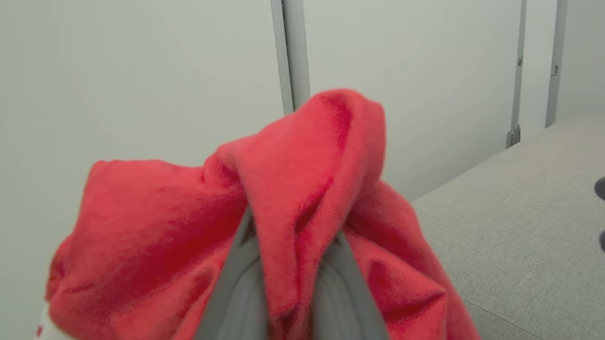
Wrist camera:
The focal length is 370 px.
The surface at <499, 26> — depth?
Approximately 1.23 m
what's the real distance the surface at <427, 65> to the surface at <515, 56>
Approximately 0.56 m
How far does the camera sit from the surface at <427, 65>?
Approximately 1.03 m
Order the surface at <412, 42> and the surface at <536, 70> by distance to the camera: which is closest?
The surface at <412, 42>
